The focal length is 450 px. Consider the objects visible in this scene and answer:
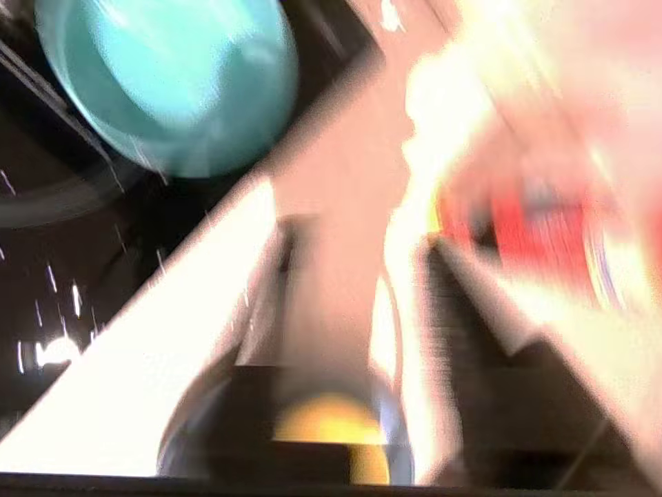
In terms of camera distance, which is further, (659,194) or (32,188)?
(659,194)

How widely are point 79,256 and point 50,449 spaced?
0.124 metres

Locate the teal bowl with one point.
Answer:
(174, 75)

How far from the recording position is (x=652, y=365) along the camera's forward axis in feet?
1.499

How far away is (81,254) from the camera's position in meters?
0.287

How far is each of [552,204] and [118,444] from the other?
1.295 feet

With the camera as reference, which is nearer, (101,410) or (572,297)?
(101,410)

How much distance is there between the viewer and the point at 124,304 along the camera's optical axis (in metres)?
0.294

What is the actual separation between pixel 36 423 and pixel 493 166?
0.394 metres

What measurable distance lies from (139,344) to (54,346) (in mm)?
51

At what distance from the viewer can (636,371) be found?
453 mm

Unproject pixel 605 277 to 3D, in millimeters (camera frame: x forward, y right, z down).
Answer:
(423, 257, 28)

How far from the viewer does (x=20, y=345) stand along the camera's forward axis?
0.905 feet

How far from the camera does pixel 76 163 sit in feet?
0.939

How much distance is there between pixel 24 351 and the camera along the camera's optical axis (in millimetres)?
276

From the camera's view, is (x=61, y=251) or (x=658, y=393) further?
(x=658, y=393)

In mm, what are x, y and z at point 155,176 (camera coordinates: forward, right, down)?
(303, -119, -49)

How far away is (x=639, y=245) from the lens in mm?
425
